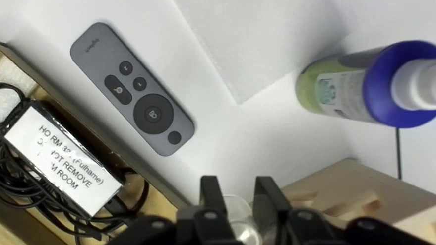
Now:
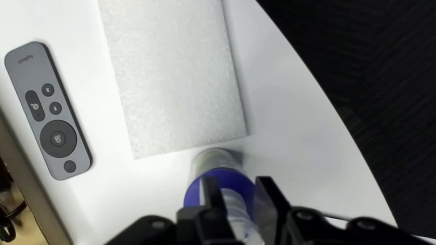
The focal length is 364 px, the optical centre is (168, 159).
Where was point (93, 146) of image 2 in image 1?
[190, 109]
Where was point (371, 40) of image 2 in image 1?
out of view
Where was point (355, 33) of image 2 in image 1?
out of view
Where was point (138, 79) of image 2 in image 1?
[215, 19]
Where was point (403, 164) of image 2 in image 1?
hidden
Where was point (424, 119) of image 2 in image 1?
out of view
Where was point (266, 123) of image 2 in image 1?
[363, 14]
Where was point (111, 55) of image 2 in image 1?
[178, 6]
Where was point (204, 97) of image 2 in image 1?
[290, 12]
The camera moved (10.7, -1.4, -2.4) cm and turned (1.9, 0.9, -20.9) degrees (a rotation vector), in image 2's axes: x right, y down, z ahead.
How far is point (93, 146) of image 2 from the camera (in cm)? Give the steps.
Same point in image 1: (190, 109)
Lens distortion: small
Without the rotation = (190, 109) rotated by (-1.9, -0.9, 20.9) degrees = (198, 131)
Shift in x = 198 − 93 = 105 px
Pixels from centre = 198 − 168 = 30 px
Depth = (focal length × move right − pixels from centre × move ahead) ÷ shift = (364 × 10.7 − 30 × (-2.4)) ÷ 105 = (3894.8 − (-72)) ÷ 105 = 3966.8 ÷ 105 = 37.8 cm
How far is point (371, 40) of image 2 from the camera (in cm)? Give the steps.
Same point in image 1: out of view, so can't triangulate
Depth ≈ 106.5 cm
